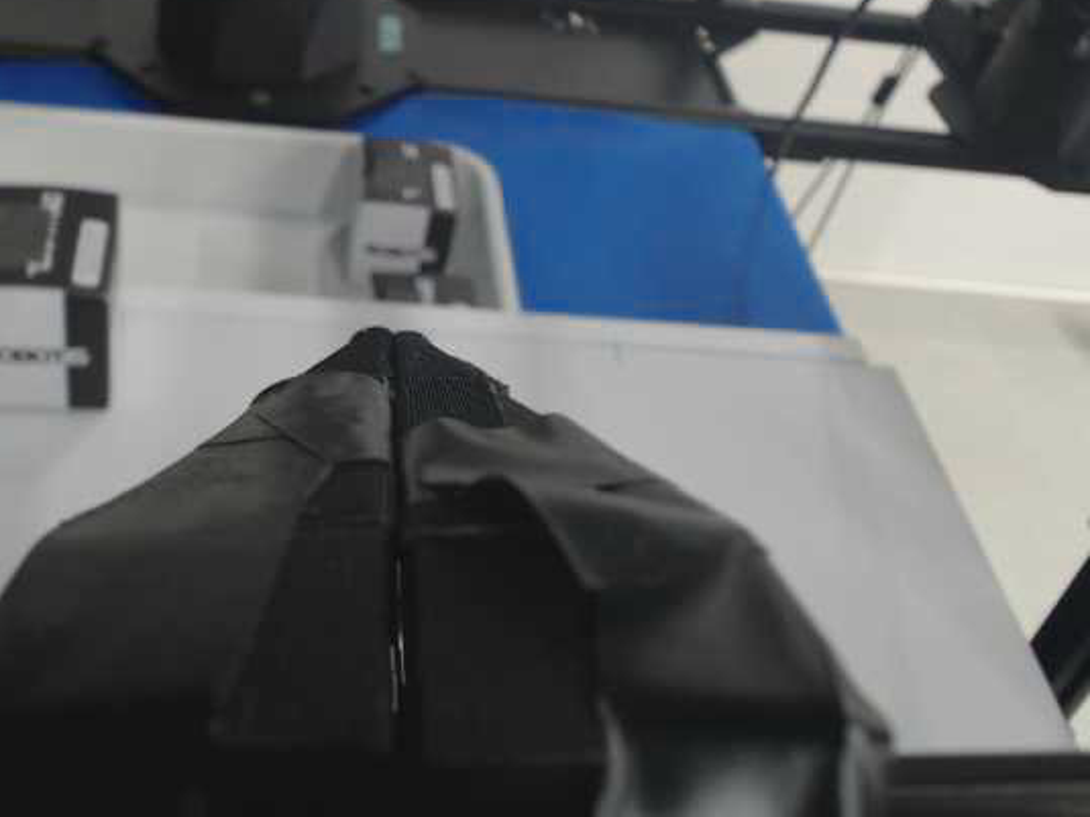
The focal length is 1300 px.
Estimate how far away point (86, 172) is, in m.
0.66
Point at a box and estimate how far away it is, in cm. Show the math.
Position in the image: (41, 245)
Endpoints: (30, 406), (41, 188)
Apparent size = √((41 − 30)² + (406 − 188)²) = 218 px
Actual size ≈ 7.7 cm
Depth = focal length × actual size / apparent size = 1300 × 7.7 / 218 = 45.9 cm
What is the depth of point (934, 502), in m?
0.49
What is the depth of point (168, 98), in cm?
72.6
